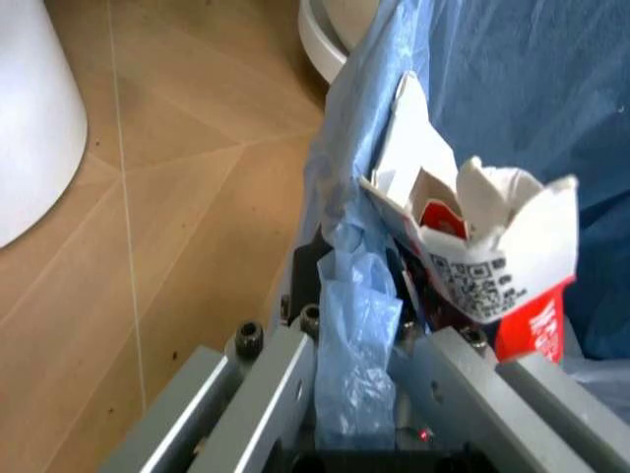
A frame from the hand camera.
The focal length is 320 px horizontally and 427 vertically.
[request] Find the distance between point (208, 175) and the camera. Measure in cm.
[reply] 53.4 cm
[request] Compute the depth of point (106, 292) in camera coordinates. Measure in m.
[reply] 0.431 m
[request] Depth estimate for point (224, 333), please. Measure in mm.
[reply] 434 mm
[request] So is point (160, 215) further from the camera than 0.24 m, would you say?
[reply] yep
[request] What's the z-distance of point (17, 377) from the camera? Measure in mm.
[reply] 375 mm
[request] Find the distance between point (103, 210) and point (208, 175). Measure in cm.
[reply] 15.8 cm
